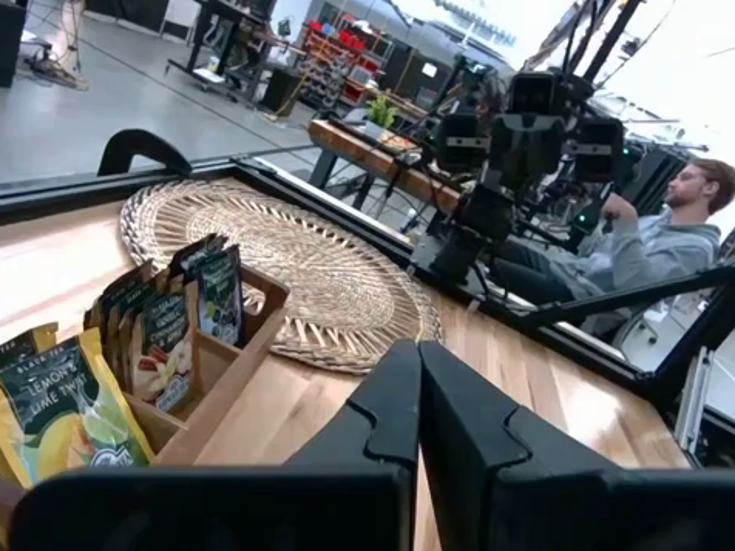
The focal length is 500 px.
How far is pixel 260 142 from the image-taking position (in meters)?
4.485

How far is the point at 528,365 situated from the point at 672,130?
4425 mm

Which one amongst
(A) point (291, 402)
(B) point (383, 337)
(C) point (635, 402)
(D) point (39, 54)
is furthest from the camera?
(D) point (39, 54)

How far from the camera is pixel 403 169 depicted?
1800mm

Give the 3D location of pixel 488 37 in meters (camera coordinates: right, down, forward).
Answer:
(1.014, -1.987, 4.169)

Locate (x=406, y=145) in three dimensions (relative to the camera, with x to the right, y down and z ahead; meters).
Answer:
(0.159, -0.520, 2.014)

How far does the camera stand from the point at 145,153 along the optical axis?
2.050 feet

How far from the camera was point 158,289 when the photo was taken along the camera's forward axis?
28.5 centimetres

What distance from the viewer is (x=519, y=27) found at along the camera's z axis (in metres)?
4.091

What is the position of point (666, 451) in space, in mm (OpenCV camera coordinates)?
(371, 219, 605)

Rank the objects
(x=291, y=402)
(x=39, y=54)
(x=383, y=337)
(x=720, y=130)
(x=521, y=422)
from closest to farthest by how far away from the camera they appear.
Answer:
(x=521, y=422), (x=291, y=402), (x=383, y=337), (x=39, y=54), (x=720, y=130)

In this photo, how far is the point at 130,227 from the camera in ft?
1.569

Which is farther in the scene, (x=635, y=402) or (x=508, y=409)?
(x=635, y=402)

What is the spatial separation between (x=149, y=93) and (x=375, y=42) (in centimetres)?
200.0

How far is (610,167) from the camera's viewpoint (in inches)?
20.43

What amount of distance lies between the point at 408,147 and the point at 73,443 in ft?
6.251

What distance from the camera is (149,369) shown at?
26.8 cm

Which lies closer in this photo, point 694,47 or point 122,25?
point 694,47

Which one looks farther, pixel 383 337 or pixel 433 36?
pixel 433 36

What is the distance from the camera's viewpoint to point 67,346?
22.1 cm

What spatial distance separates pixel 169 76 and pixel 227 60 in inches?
30.56

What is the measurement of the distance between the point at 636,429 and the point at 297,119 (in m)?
4.515

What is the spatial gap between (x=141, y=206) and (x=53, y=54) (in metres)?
4.060
